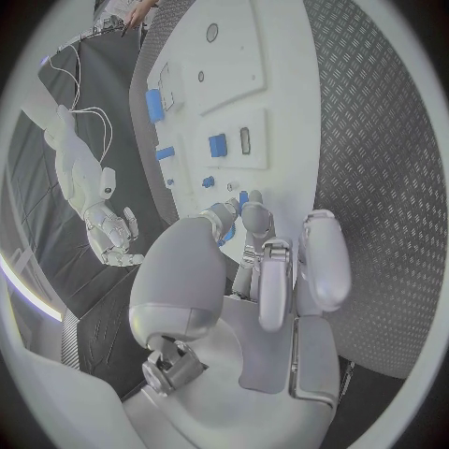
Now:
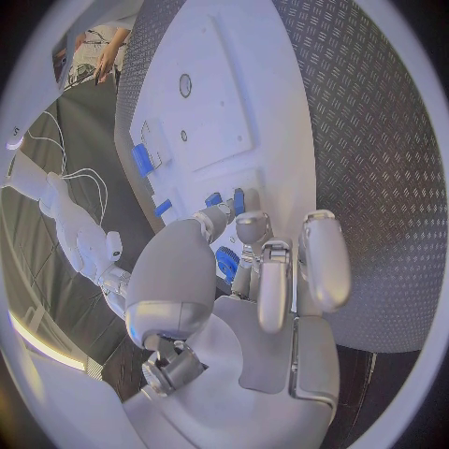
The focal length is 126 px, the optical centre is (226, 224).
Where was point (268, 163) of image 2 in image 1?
[278, 105]
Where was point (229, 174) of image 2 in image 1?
[237, 113]
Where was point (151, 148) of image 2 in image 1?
[165, 91]
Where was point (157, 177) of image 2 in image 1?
[165, 124]
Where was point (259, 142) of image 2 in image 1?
[271, 85]
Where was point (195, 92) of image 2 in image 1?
[219, 37]
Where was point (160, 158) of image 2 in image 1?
[173, 99]
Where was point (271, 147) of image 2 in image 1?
[282, 91]
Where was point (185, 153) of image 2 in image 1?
[198, 94]
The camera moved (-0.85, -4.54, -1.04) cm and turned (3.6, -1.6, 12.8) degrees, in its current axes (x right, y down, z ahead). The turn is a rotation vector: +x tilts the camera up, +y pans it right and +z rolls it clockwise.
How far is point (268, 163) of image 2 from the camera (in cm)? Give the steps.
Same point in image 1: (278, 105)
Lens distortion: too large to triangulate
Depth ≈ 10.5 cm
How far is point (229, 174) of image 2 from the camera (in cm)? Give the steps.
Same point in image 1: (237, 113)
Lens distortion: too large to triangulate
Depth ≈ 13.2 cm
